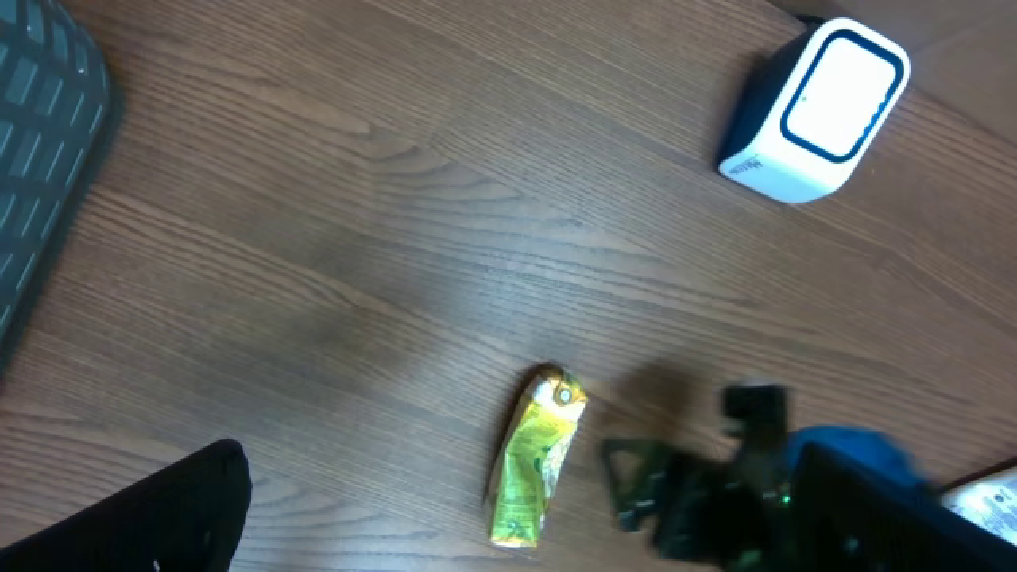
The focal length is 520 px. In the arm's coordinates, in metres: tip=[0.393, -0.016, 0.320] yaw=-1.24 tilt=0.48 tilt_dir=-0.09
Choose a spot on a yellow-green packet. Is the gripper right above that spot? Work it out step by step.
Yellow-green packet: at (549, 410)
Where the gripper would land: (424, 322)
Gap right in the image: about 0.096 m
Gap up in the image: about -0.069 m
Image right, in the arm's axes = (cos(yaw), sin(yaw)) = (cos(-1.24), sin(-1.24)) = (0.325, -0.946)
Image up, in the arm's axes = (-sin(yaw), cos(yaw)) = (0.946, 0.325)
Move = gap right * image right + gap up * image up = 0.096 * (0.325, -0.946) + (-0.069) * (0.946, 0.325) = (-0.034, -0.113) m
New position = tip + move = (0.393, -0.016) + (-0.034, -0.113) = (0.359, -0.129) m
Distance to move = sqrt((-0.034)^2 + (-0.113)^2) = 0.118 m
Lined up (within 0.02 m)? 0.118 >= 0.02, so no
